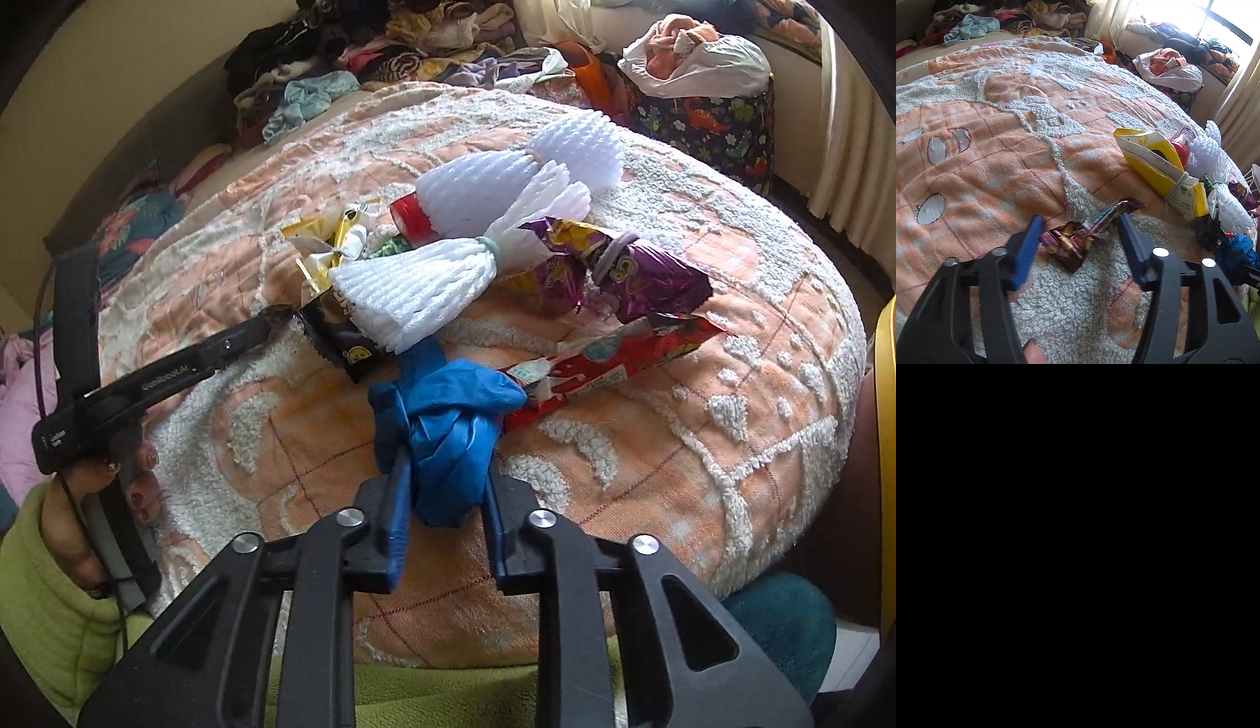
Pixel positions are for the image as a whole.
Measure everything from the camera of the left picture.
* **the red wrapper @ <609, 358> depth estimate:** 5 in
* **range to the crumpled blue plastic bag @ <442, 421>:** 4 in
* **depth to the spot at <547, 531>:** 3 in
